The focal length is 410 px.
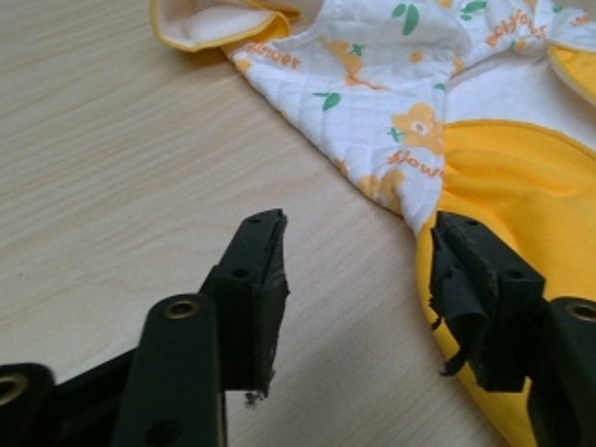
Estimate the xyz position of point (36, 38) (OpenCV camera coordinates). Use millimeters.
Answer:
(-149, -106, 241)

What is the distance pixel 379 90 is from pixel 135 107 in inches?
4.73

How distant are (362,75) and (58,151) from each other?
0.146 metres

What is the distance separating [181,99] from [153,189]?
0.057 meters

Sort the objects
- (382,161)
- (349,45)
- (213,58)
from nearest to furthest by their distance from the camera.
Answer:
1. (382,161)
2. (349,45)
3. (213,58)

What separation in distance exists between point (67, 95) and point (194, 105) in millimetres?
65

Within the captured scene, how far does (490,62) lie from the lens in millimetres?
210

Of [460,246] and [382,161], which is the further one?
[382,161]

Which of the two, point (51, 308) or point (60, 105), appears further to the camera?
point (60, 105)

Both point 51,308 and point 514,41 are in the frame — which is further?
point 514,41

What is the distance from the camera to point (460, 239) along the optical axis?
0.286 ft

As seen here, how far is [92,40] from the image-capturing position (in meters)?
0.239

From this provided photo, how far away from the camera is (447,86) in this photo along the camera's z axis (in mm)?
200

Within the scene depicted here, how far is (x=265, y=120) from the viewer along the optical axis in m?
0.197

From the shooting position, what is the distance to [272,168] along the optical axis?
0.589 ft

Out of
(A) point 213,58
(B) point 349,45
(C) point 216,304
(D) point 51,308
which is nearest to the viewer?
(C) point 216,304

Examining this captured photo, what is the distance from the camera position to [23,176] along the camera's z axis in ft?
0.596

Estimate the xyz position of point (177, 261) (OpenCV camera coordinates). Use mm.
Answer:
(-45, 14, 156)

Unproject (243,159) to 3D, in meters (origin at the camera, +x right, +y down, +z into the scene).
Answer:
(-0.024, -0.029, 0.183)

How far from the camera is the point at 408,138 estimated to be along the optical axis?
0.174 m

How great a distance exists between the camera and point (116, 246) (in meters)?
0.160

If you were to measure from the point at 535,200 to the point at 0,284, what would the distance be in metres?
0.201
